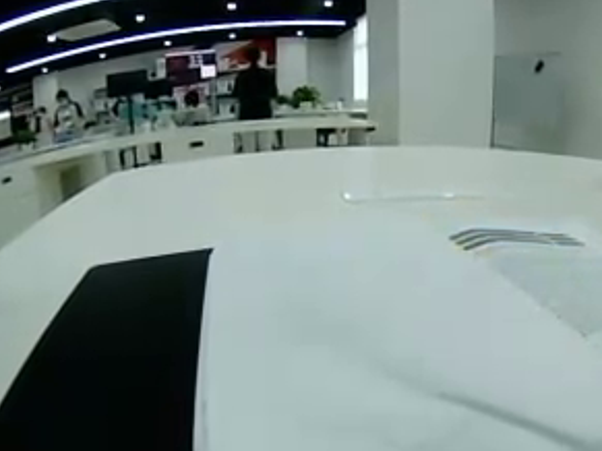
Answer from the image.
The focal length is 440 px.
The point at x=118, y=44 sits 590.8 centimeters from the camera.
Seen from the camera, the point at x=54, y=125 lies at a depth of 516.2 centimeters.
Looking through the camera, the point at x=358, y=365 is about 18.3 centimeters away.
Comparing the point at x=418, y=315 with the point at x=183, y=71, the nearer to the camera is the point at x=418, y=315.
